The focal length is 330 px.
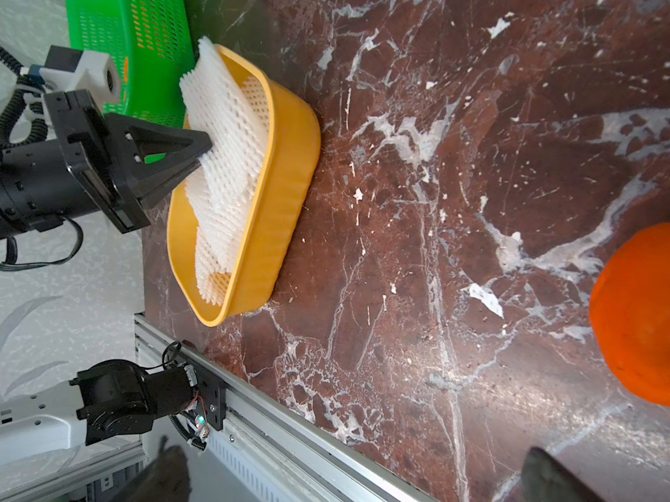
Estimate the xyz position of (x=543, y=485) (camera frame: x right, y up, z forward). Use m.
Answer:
(0.052, -0.055, 0.078)

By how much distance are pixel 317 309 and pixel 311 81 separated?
205 millimetres

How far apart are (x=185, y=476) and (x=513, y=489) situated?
211mm

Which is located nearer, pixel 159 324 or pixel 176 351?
pixel 176 351

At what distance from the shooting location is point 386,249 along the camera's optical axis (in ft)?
0.893

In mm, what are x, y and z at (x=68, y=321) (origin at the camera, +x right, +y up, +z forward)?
(-531, -133, 690)

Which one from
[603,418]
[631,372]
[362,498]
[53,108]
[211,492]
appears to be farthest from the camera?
[211,492]

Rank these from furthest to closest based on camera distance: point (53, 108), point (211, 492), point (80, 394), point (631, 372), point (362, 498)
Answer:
point (211, 492) → point (80, 394) → point (362, 498) → point (53, 108) → point (631, 372)

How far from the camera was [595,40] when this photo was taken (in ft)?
0.572

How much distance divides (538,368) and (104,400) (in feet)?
1.617

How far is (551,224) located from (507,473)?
0.152 meters

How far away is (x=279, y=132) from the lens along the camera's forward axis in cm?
27.3

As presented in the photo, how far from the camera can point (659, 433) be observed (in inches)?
6.12

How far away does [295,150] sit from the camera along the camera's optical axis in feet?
0.951

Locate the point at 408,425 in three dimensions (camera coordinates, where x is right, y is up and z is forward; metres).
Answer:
(0.060, -0.131, 0.260)

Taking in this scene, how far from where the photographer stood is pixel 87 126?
255 millimetres

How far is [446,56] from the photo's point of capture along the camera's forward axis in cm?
23.3

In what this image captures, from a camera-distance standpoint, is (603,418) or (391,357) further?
(391,357)

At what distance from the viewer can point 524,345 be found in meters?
0.200

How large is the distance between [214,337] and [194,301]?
12.8 centimetres

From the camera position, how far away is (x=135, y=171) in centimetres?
27.7

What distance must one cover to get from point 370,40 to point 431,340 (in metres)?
0.229

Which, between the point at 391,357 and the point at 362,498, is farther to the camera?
the point at 362,498
